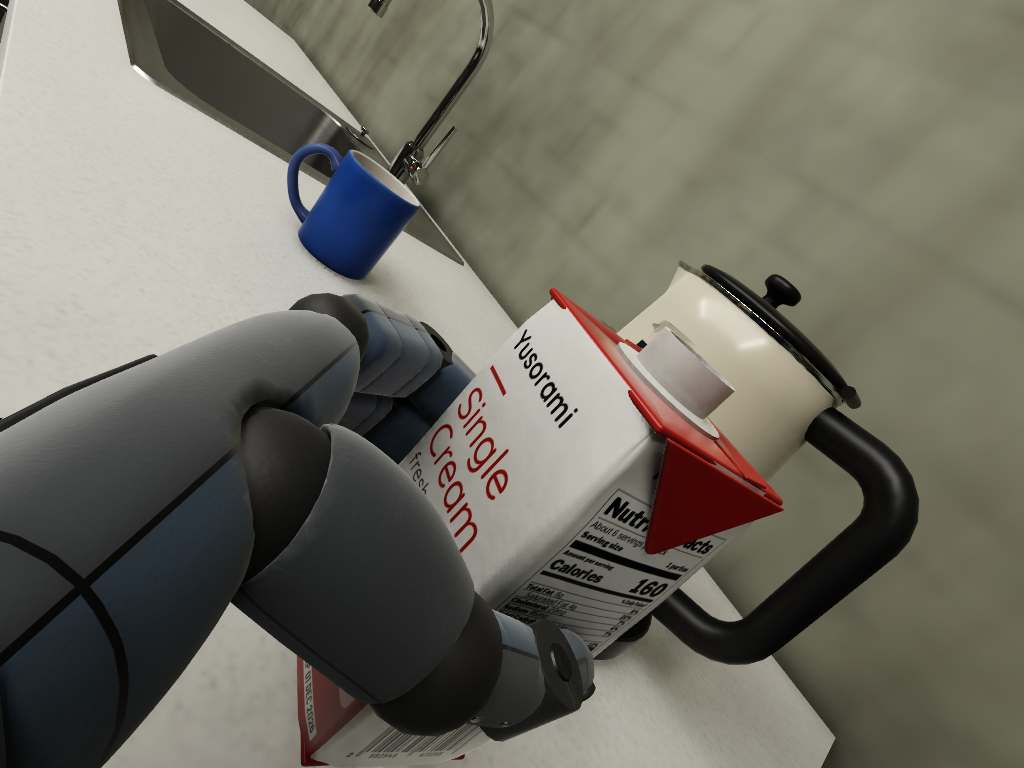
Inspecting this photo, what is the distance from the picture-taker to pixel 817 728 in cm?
49.3

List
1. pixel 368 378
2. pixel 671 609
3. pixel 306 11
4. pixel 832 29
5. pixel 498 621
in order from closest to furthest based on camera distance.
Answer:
pixel 498 621 < pixel 368 378 < pixel 671 609 < pixel 832 29 < pixel 306 11

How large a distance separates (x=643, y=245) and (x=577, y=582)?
2.315ft

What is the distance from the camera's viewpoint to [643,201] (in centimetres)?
77.4

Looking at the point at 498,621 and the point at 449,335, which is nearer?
the point at 498,621

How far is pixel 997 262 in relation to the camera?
1.692 ft

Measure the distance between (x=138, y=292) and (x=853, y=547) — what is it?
0.41 metres

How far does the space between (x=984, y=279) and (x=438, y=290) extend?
584 millimetres

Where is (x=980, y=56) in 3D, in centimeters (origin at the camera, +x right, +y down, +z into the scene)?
(48.9, -34.2, 56.3)

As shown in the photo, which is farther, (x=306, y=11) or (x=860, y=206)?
(x=306, y=11)

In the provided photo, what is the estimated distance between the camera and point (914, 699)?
48.1 centimetres

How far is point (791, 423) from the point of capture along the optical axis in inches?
11.54

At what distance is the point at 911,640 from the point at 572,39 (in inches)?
38.62

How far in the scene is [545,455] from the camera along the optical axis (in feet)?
0.36

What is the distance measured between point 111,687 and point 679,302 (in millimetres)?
310

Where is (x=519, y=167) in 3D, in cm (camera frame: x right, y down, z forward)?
(1.3, -38.0, 94.6)

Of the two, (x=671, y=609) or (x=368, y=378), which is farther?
(x=671, y=609)

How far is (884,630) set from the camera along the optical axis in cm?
50.4

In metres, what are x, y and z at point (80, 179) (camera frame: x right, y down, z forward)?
(-0.273, -0.129, 0.341)

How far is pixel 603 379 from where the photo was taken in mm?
107

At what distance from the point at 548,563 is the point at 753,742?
15.86 inches

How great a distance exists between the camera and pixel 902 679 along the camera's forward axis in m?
0.49

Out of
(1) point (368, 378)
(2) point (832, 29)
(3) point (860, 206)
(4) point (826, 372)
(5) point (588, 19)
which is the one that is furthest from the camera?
(5) point (588, 19)
